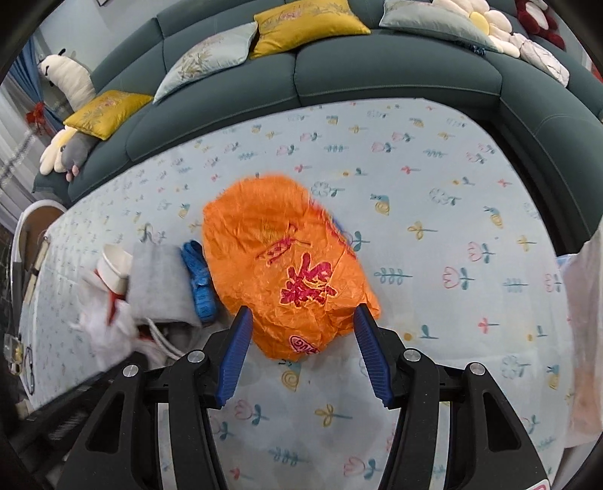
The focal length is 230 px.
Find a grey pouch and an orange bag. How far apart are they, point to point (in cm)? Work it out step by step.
Grey pouch: at (158, 287), depth ≈ 14.2 cm
Orange bag: at (283, 256), depth ≈ 13.7 cm
Difference in the image plane ≈ 9.3 cm
Depth difference = 14.2 - 13.7 = 0.5 cm
Straight-line distance = sqrt(difference in the image plane^2 + depth difference^2) = sqrt(9.3^2 + 0.5^2) = 9.3 cm
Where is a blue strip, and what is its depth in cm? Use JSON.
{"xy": [198, 279], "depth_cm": 16.2}
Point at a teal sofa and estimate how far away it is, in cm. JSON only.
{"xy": [377, 75], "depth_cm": 48.1}
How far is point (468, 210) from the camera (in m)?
0.15
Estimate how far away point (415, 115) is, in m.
0.21
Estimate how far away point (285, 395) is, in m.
0.12
